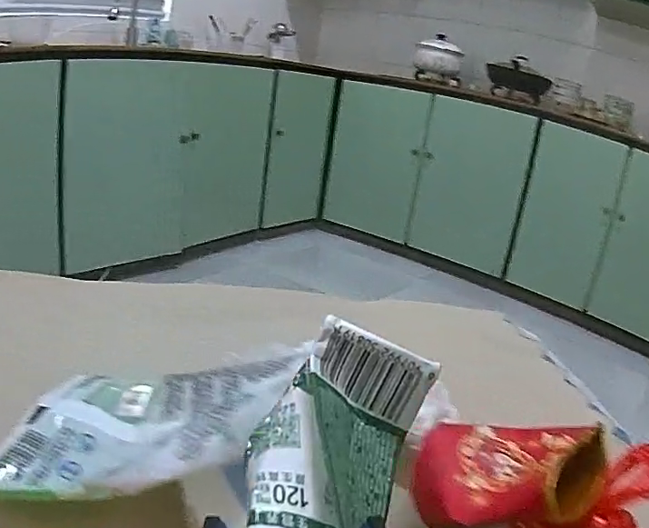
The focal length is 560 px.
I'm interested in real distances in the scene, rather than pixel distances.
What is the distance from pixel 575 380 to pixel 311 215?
2.306 m

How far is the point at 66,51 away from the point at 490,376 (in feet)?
5.006

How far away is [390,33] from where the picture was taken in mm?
2912

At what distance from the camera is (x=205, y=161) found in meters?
2.009

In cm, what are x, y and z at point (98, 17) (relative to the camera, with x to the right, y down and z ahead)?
(-76.6, -92.3, 174.7)

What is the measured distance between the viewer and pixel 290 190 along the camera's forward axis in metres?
2.489

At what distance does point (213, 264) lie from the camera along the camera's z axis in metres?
2.100

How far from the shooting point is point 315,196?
2662 mm

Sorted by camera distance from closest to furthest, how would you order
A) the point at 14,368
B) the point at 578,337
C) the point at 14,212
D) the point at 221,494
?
the point at 221,494 → the point at 14,368 → the point at 14,212 → the point at 578,337

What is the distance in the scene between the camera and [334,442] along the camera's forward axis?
133 millimetres

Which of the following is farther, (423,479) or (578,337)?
(578,337)

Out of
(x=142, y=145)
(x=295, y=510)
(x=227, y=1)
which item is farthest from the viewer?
(x=227, y=1)

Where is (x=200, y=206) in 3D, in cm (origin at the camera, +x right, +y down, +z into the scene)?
(-45.7, -22.4, 205.1)

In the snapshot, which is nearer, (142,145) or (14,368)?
(14,368)

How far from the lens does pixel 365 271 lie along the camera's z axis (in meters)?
2.254

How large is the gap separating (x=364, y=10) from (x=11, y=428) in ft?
10.321

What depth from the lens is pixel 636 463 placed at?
0.217 metres

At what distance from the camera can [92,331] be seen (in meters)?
0.391

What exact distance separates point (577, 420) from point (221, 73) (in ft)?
6.122

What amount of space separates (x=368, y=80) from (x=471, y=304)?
43.97 inches

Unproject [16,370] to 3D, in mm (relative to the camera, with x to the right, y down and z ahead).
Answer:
(-204, 62, 326)

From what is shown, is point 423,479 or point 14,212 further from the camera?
point 14,212

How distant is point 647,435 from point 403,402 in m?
1.567
